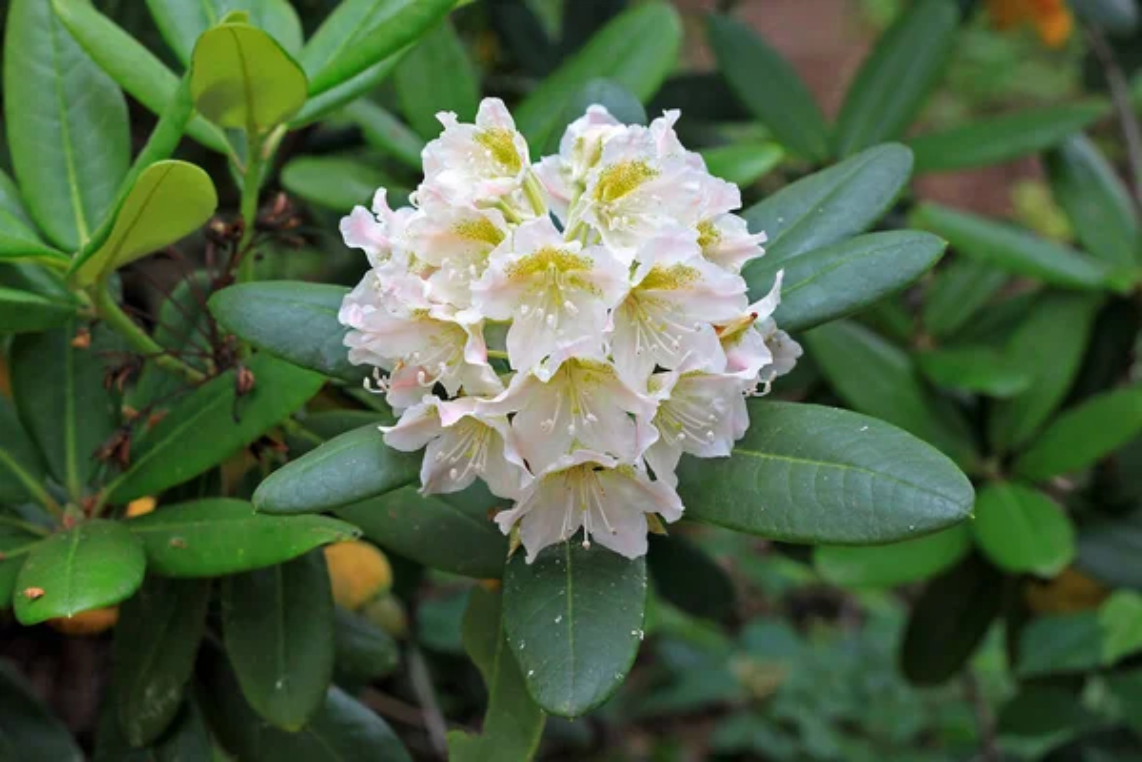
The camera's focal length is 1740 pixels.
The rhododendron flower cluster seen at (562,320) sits 22.2 in from the camera.
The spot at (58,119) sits 26.3 in from the camera.
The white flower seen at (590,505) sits 22.8 in from the camera.
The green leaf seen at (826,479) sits 22.2 in from the camera.
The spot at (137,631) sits 26.7 in from the camera.
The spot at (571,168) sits 24.0 in from the camera.
